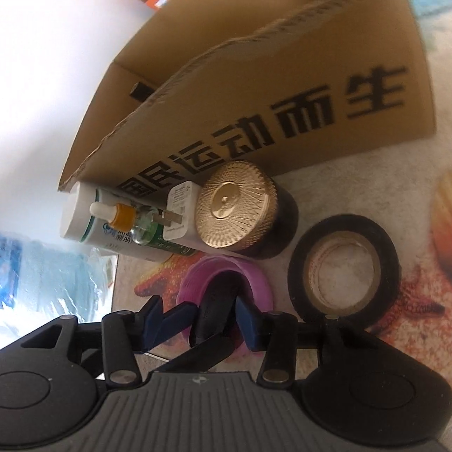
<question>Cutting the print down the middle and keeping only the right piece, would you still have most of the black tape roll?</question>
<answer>yes</answer>
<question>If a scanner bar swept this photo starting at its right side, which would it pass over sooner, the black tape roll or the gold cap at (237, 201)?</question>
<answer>the black tape roll</answer>
